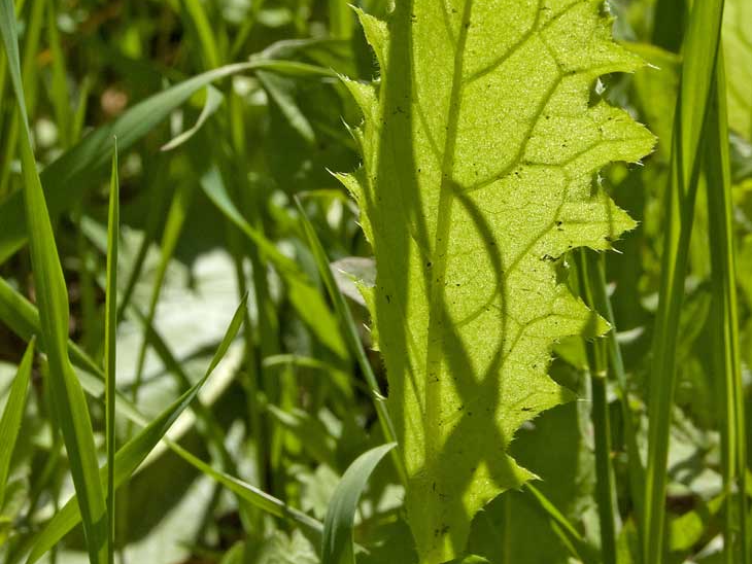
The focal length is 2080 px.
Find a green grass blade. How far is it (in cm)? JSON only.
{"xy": [347, 326], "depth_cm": 40.2}
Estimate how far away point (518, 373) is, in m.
0.345
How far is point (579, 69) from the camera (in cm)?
33.0
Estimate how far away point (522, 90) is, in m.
0.334
